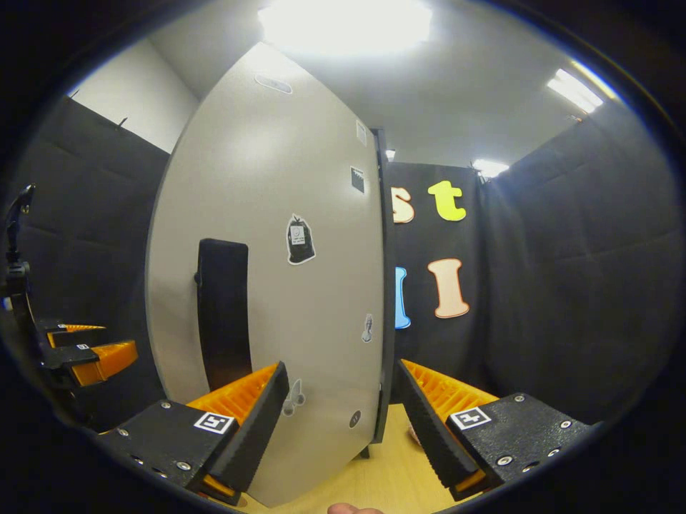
In camera coordinates, pixel column 429, row 256 has a depth of 1033 mm.
The range from the camera to pixel column 411, row 178 is 1254 mm.
In camera coordinates, pixel column 484, row 174 has a depth of 1199 mm.
Of the two, pixel column 366, row 378 and pixel column 307, row 290, the one nearest the camera is pixel column 307, row 290.
The scene depth at pixel column 399, row 217 is 1144 mm.
